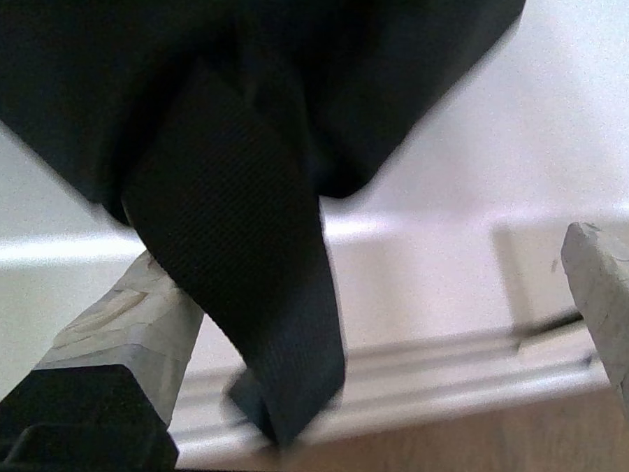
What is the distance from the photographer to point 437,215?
0.245m

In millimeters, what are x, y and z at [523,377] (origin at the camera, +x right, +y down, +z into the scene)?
(340, 229, 707)

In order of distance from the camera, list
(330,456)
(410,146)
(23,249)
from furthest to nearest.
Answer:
(330,456) → (410,146) → (23,249)

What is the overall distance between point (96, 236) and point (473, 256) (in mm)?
700

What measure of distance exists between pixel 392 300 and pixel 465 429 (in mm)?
234

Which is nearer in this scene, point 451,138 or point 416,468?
point 451,138

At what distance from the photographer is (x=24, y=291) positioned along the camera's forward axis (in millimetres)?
650

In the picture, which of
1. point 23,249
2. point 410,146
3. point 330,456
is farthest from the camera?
point 330,456

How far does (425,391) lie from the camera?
68.2cm

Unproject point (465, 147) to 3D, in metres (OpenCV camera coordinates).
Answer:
(0.091, -0.053, 0.267)

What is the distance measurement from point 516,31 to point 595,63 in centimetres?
6.3

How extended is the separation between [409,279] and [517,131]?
502 mm

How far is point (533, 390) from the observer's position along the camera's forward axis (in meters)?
0.701

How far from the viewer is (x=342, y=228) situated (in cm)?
23.3

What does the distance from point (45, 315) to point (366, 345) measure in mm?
449

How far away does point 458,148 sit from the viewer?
266mm

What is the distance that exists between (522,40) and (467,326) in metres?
0.522

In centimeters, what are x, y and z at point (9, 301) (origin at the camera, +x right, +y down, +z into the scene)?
(-40.4, 8.8, 64.0)

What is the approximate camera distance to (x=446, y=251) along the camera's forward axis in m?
0.796

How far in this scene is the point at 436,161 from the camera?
0.260m

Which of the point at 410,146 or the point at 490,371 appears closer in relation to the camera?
the point at 410,146

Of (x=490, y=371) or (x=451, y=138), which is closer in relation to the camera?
(x=451, y=138)

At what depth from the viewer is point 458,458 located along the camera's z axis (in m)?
0.712
